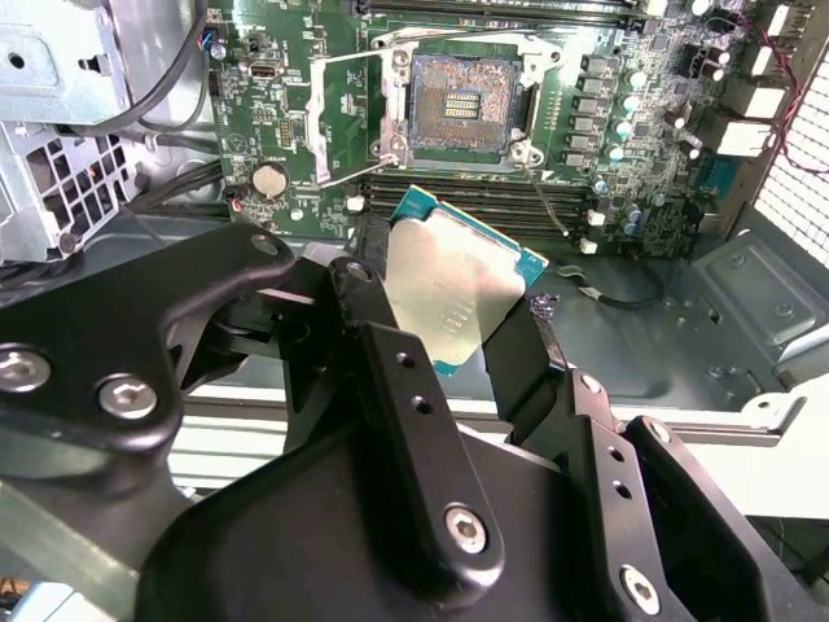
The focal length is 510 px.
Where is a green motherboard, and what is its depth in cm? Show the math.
Position in the image: (525, 110)
Edge pixels: (218, 128), (735, 128)
Apparent size = 735 - 218 = 517 px
True size ~ 28.5 cm
Depth = focal length * true size / apparent size = 510 * 28.5 / 517 = 28.1 cm
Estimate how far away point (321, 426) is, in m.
0.090
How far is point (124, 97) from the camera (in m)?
0.222
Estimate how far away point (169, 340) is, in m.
0.077
